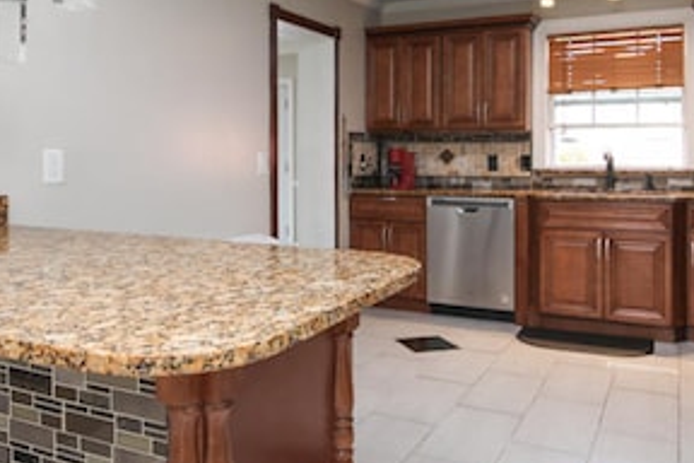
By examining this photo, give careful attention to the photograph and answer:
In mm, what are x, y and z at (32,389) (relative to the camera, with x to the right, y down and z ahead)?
(-660, 324, 1459)

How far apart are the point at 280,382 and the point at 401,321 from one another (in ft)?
11.3

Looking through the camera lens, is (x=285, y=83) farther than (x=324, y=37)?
Yes

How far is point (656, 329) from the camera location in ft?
14.6

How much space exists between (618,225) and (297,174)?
2.18 meters

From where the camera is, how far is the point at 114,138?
113 inches

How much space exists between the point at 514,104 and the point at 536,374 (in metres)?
2.06

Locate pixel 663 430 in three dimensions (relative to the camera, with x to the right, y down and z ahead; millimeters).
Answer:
(1295, 804, 3099)

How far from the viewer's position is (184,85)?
327cm

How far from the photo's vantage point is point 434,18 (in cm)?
547

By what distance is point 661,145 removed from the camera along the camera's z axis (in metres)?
4.97

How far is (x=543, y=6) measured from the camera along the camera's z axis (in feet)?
16.4

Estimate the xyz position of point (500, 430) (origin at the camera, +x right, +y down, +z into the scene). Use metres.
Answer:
(0.62, 0.80, 3.04)

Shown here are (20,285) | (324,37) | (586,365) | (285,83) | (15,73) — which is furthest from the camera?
(285,83)

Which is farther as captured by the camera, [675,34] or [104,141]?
[675,34]

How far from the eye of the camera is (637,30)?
4936 mm

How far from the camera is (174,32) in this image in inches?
125

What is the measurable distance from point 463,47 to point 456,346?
2.20 m

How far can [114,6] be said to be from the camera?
9.21ft

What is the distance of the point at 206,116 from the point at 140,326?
2551 millimetres

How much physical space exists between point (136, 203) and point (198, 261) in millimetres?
1477

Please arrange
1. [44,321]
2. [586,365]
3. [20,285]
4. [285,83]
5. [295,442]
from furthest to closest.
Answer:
1. [285,83]
2. [586,365]
3. [295,442]
4. [20,285]
5. [44,321]

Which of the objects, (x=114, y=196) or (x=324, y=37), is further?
(x=324, y=37)
